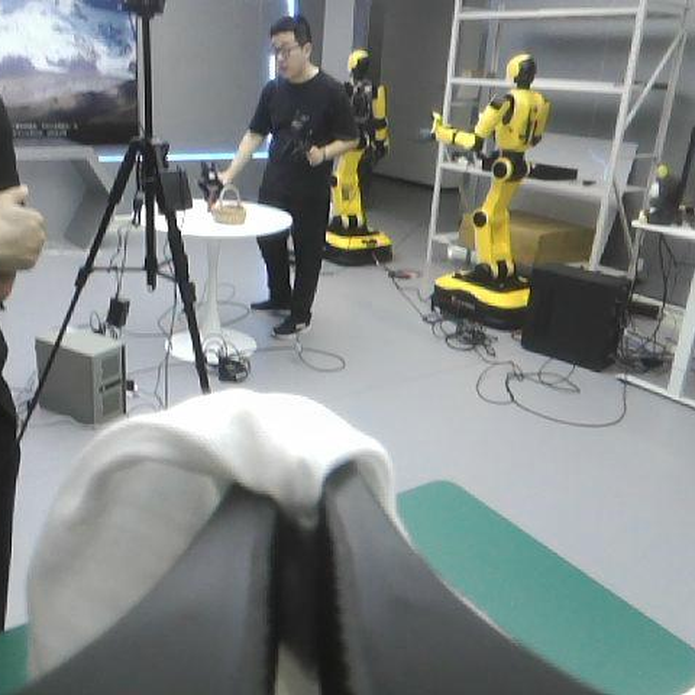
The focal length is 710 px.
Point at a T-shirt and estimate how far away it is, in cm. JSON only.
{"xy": [307, 115], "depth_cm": 296.1}
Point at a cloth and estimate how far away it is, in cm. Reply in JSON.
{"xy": [120, 535], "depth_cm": 11.9}
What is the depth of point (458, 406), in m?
2.924
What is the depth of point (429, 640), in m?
0.067
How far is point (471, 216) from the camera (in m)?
4.180
